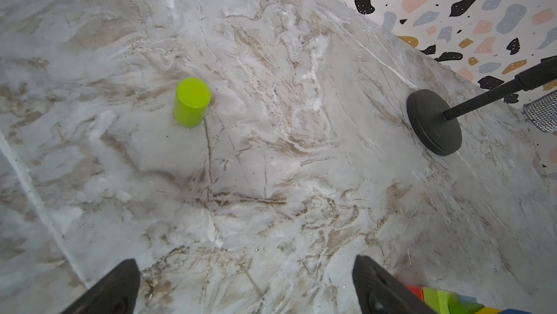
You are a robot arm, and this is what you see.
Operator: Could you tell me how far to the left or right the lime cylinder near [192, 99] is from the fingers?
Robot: 4.6 cm left, more or less.
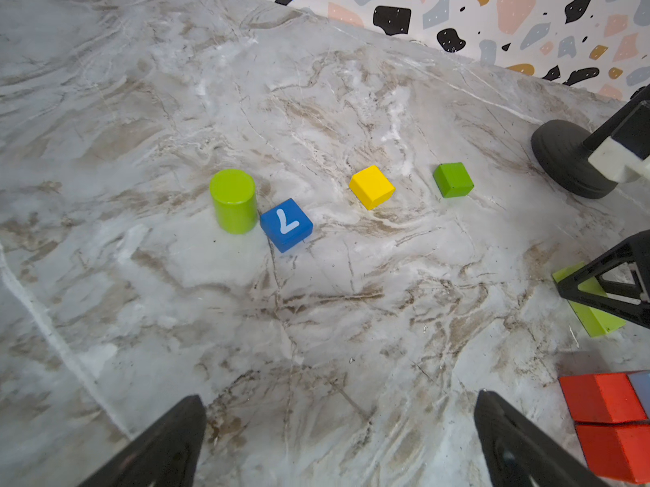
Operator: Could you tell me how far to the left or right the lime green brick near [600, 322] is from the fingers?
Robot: 23.1 cm right, more or less.
